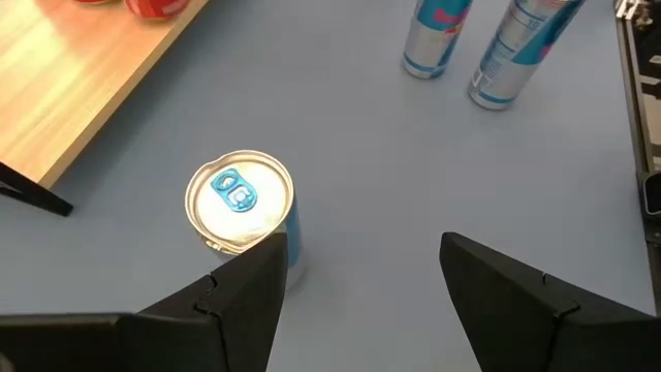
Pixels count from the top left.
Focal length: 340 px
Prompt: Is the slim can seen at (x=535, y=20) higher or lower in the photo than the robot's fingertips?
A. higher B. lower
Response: A.

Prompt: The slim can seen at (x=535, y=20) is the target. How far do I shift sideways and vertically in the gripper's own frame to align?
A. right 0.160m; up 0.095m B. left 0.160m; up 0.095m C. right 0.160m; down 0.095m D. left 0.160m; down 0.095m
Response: A.

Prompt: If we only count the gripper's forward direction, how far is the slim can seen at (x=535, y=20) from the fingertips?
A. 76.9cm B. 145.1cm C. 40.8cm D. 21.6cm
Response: D.

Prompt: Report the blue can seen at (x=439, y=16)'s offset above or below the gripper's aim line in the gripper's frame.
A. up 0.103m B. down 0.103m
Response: A.

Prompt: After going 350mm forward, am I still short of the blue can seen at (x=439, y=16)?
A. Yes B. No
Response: B.

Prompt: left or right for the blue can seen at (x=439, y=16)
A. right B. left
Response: A.

